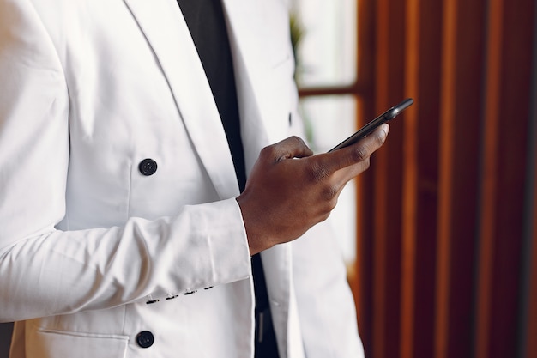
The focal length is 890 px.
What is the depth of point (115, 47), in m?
0.959
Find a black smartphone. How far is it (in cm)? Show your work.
Position in the image: (375, 124)
Edge pixels: (328, 151), (413, 100)
Apparent span = √((413 − 328)² + (151 − 100)²) = 99 px
Actual span ≈ 10.5 cm
Distance = focal length × actual span / apparent span = 890 × 10.5 / 99 = 94.4 cm
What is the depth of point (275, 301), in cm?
111.4
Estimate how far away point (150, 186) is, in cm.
98.6
